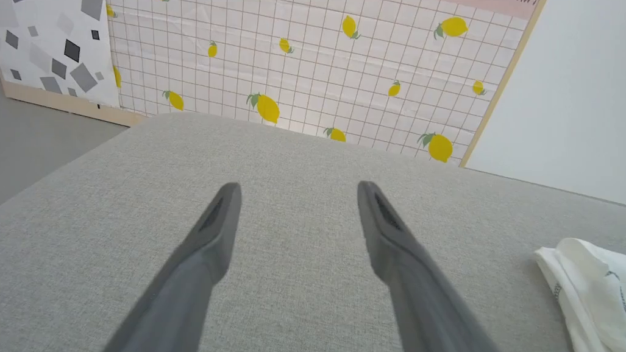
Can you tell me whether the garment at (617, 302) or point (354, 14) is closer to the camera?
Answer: The garment at (617, 302).
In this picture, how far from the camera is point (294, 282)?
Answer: Around 9.9 inches.
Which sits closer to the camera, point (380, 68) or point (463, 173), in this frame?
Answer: Point (463, 173).
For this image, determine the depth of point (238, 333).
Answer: Around 8.2 inches.
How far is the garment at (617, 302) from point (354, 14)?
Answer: Around 33.3 inches.
